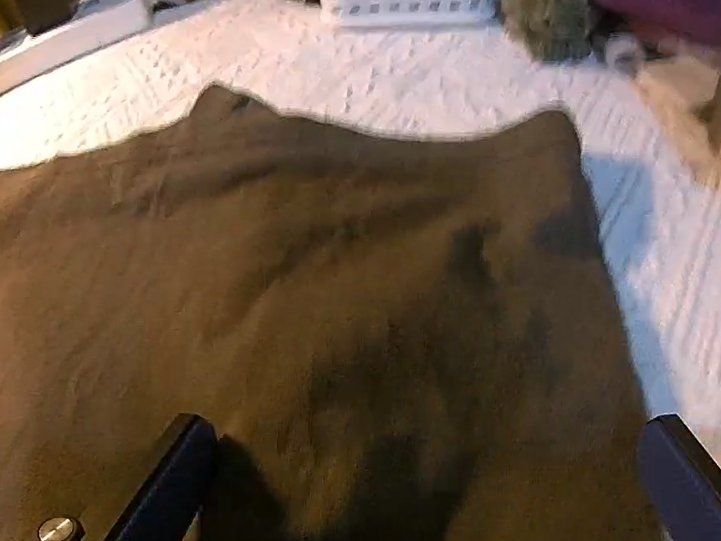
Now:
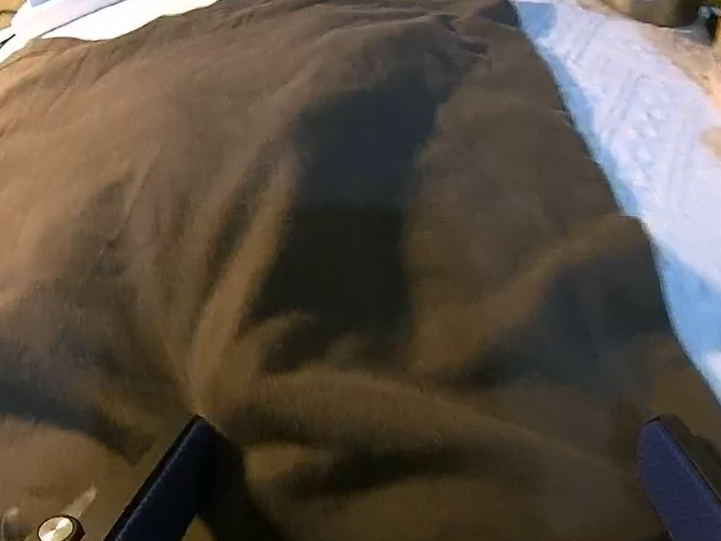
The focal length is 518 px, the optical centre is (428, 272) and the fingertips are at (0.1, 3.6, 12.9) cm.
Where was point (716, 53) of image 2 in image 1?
out of view
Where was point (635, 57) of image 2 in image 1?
out of view
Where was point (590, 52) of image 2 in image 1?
[706, 310]
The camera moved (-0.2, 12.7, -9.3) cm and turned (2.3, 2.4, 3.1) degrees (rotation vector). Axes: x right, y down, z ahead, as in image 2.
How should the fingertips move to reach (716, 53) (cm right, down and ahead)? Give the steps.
Match in image 1: out of view, so can't triangulate
Depth ≈ 20.8 cm
Right of the camera ≈ 14.1 cm
Down from the camera ≈ -10.7 cm
Offset = (right, down, depth) − fingertips = (14.1, -10.7, 20.8) − (0.1, 3.6, 12.9) = (14.0, -14.3, 7.9) cm
Is that point where the fingertips would close? no
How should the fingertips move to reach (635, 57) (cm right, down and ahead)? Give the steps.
Match in image 1: out of view, so can't triangulate
Depth ≈ 23.9 cm
Right of the camera ≈ 10.8 cm
Down from the camera ≈ -11.2 cm
Offset = (right, down, depth) − fingertips = (10.8, -11.2, 23.9) − (0.1, 3.6, 12.9) = (10.7, -14.8, 11.0) cm
Is that point where the fingertips would close? no
